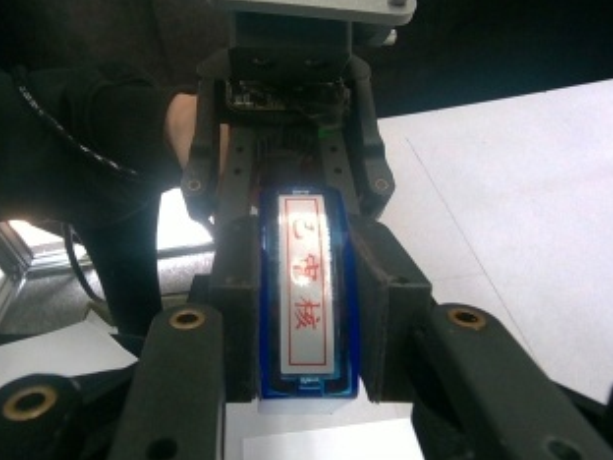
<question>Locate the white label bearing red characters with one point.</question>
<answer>(305, 325)</answer>
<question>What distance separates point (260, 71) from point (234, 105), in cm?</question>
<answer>1.7cm.</answer>
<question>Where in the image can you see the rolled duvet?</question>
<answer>Rolled duvet not visible.</answer>
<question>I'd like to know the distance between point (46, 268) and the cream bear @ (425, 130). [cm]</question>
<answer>Not in frame.</answer>
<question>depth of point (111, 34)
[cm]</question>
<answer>97.5cm.</answer>
